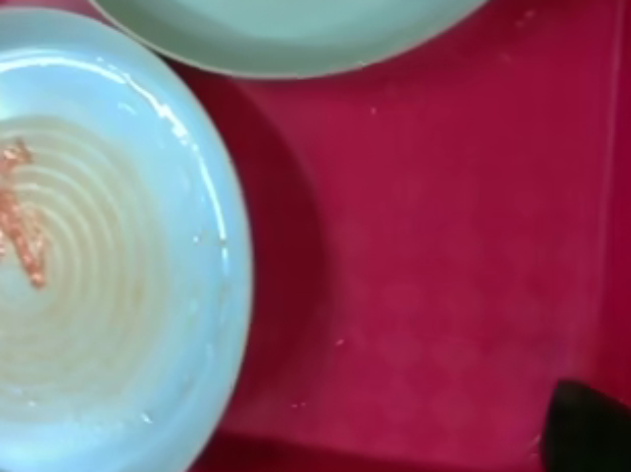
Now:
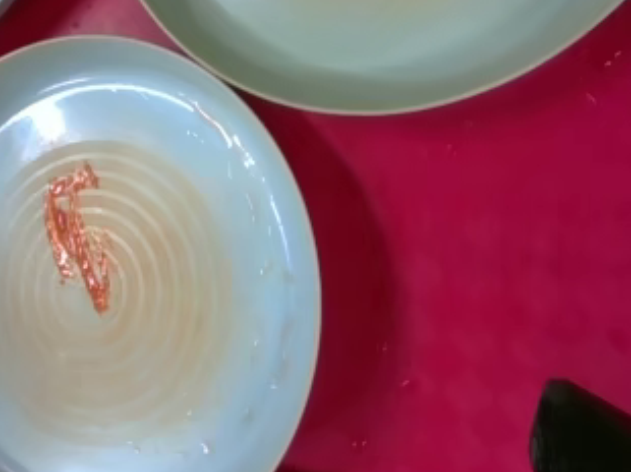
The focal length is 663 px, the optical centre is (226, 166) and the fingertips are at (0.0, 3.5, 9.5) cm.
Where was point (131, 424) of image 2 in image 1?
[69, 397]
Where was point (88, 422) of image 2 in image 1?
[26, 398]
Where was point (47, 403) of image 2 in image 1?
out of view
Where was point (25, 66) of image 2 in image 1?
out of view
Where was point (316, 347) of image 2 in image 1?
[249, 312]
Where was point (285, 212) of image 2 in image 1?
[217, 180]
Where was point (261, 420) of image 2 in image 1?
[198, 386]
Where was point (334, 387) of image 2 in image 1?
[271, 350]
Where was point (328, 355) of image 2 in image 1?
[263, 318]
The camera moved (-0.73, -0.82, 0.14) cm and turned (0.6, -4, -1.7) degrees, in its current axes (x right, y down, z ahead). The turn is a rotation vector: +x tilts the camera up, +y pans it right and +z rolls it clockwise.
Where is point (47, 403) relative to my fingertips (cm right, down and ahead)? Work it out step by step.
Same point in image 1: out of view, so can't triangulate
Depth ~ 25.4 cm
Right of the camera = (x - centre x) * depth / focal length = (47 - 226) * 25.4 / 663 = -6.9 cm
Down from the camera = (y - centre y) * depth / focal length = (403 - 166) * 25.4 / 663 = 9.1 cm
Offset = (right, down, depth) - fingertips = (-6.9, 9.1, 25.4) - (0.0, 3.5, 9.5) = (-6.9, 5.6, 15.9) cm
Between the fingers? no
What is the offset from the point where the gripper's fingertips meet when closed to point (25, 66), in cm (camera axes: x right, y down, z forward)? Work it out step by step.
Same point in image 1: out of view, so can't triangulate
Depth ~ 24.7 cm
Right of the camera = (x - centre x) * depth / focal length = (25 - 226) * 24.7 / 663 = -7.5 cm
Down from the camera = (y - centre y) * depth / focal length = (66 - 166) * 24.7 / 663 = -3.7 cm
Offset = (right, down, depth) - fingertips = (-7.5, -3.7, 24.7) - (0.0, 3.5, 9.5) = (-7.5, -7.2, 15.2) cm
Between the fingers? no
